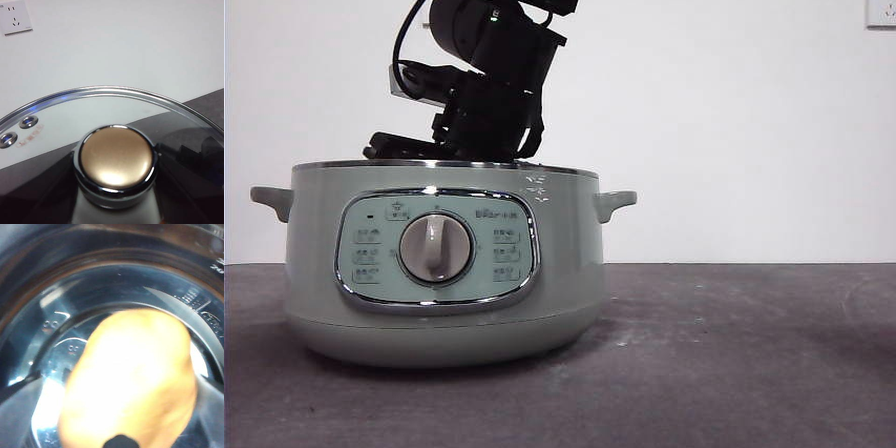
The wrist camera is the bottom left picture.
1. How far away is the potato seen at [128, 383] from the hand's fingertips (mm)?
44 mm in a straight line.
